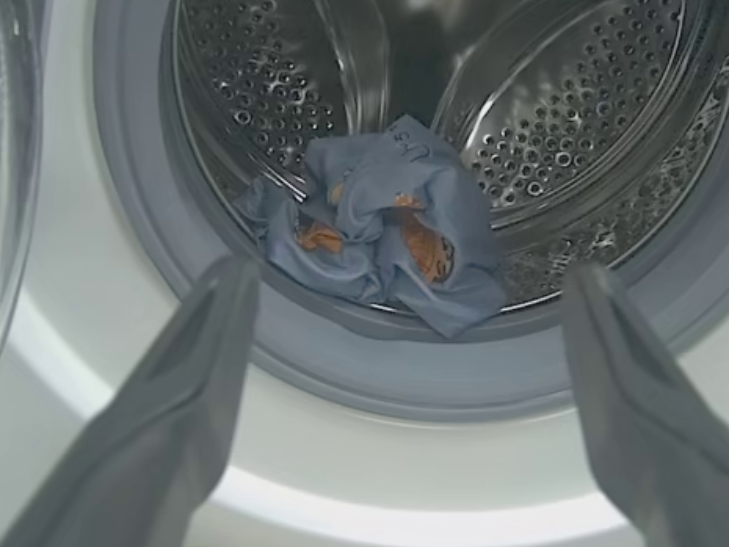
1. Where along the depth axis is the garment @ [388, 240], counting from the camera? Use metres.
0.461
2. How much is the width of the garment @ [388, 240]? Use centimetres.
11.6
